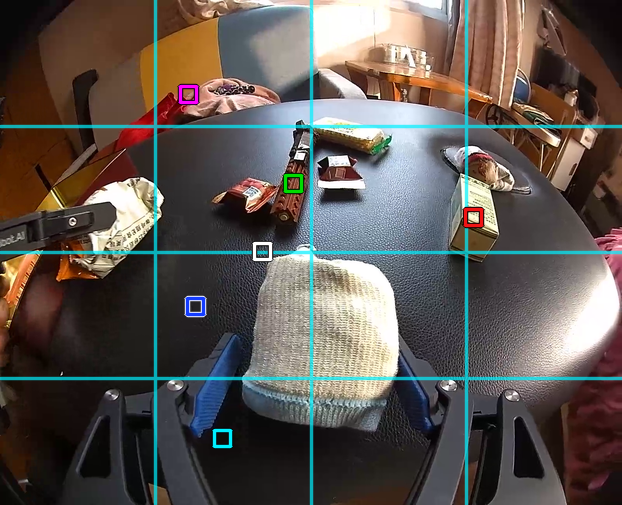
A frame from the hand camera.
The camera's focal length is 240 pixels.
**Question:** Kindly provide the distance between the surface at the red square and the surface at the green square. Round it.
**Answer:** 0.14 metres

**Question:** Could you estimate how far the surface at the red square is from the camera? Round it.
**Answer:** 0.13 metres

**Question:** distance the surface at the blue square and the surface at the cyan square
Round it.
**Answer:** 0.09 metres

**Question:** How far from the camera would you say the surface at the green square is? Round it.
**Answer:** 0.18 metres

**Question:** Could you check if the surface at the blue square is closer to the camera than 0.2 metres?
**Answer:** Yes

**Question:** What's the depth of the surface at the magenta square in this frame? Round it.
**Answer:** 0.65 metres

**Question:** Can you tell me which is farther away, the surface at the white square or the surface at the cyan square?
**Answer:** The surface at the white square

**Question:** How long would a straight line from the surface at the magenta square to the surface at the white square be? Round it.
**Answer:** 0.95 metres

